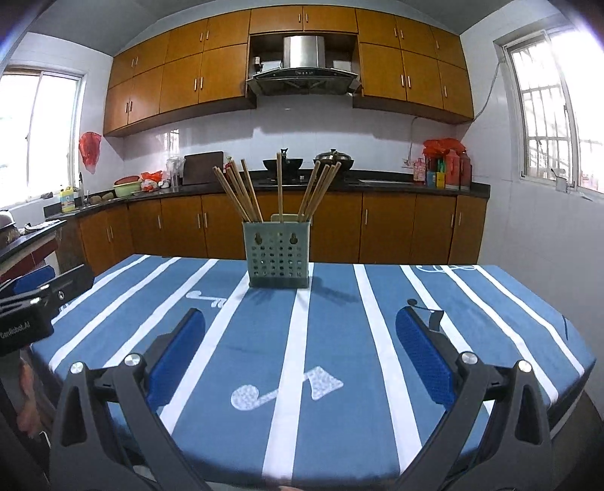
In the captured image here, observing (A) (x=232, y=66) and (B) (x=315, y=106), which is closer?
(A) (x=232, y=66)

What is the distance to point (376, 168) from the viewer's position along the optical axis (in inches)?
78.15

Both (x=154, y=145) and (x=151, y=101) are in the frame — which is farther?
(x=154, y=145)

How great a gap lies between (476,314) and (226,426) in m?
0.462

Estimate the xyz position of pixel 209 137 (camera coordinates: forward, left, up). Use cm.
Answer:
(192.1, 87.6, 103.8)

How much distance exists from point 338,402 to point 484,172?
7.069ft

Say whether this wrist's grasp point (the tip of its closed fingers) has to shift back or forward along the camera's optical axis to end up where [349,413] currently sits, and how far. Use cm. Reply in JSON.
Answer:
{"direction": "forward", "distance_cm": 7.6}

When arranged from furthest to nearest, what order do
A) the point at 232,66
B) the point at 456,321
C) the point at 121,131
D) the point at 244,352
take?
the point at 121,131, the point at 232,66, the point at 456,321, the point at 244,352

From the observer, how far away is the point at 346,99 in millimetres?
1799

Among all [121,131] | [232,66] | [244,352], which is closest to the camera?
[244,352]

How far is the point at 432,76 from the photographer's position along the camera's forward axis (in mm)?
1351

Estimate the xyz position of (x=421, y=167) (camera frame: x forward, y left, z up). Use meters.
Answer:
(1.863, -1.117, 0.730)

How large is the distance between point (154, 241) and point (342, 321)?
1816 mm

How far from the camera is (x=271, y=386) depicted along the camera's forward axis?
0.244 meters

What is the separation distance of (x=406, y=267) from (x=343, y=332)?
0.329 meters

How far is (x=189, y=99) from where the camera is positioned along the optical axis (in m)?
1.471

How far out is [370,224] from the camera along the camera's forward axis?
5.201ft

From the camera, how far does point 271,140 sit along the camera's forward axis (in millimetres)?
1933

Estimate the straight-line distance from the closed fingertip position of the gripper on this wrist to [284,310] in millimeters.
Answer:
289

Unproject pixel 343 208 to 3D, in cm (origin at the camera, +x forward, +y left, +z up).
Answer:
(155.2, -28.7, 26.0)

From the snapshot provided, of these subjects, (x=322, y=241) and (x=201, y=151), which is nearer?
(x=322, y=241)

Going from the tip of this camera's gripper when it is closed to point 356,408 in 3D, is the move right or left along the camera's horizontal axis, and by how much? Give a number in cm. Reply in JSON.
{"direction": "right", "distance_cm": 6.1}

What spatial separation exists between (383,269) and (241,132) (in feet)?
6.225

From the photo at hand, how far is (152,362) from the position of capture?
0.213 feet

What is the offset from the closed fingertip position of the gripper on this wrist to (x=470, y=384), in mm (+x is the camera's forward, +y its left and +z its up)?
(-79, -53, -8)

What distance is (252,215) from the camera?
1.407ft

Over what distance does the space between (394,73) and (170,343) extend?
2.105 metres
